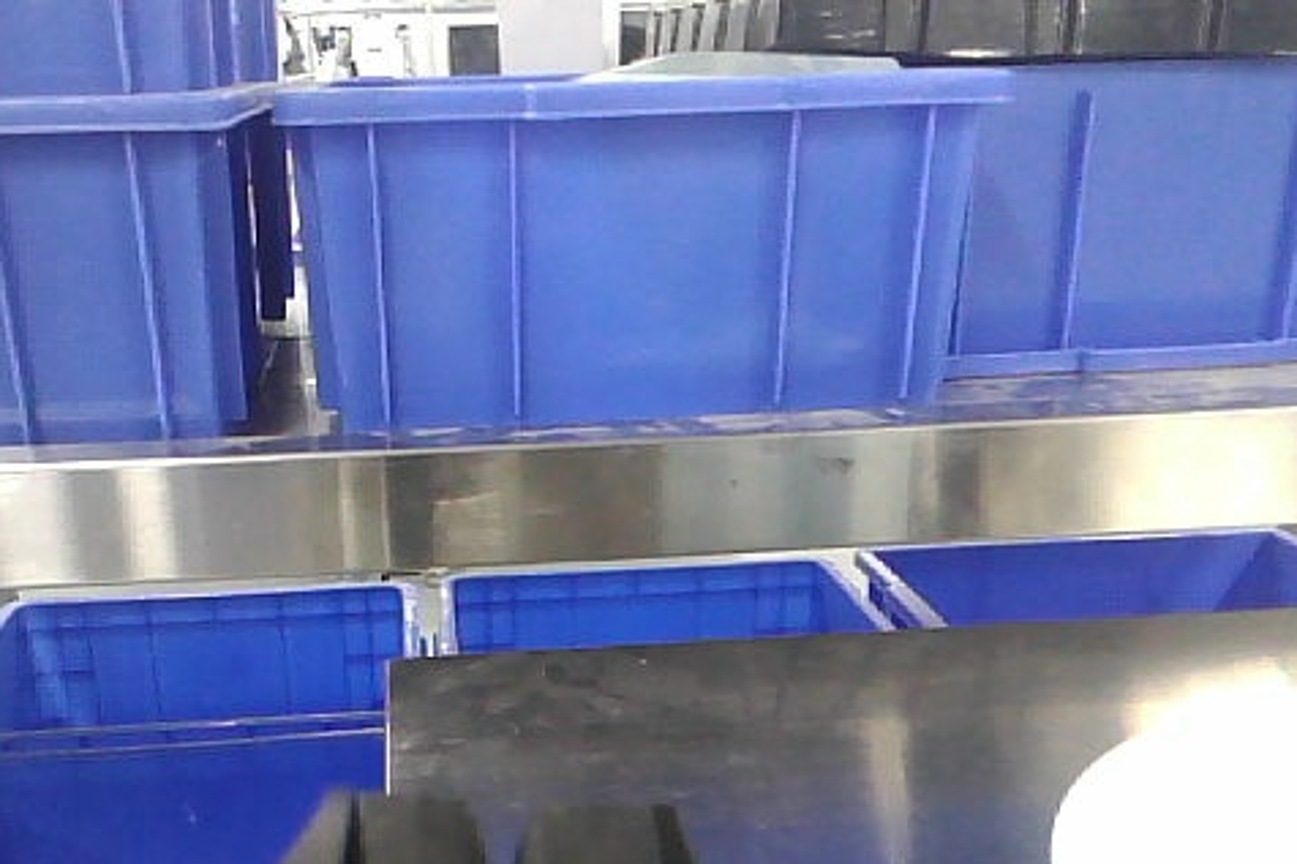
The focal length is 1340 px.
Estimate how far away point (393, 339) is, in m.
0.663
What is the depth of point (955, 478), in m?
0.630
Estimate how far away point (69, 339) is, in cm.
64.3
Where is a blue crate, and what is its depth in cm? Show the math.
Position in the image: (538, 246)
Edge pixels: (305, 258), (959, 235)
Size in the image = sqrt((959 - 305)^2 + (258 - 235)^2) = 654 px
True size ≈ 32.1 cm
Depth = focal length * true size / size in the image = 1340 * 32.1 / 654 = 65.8 cm
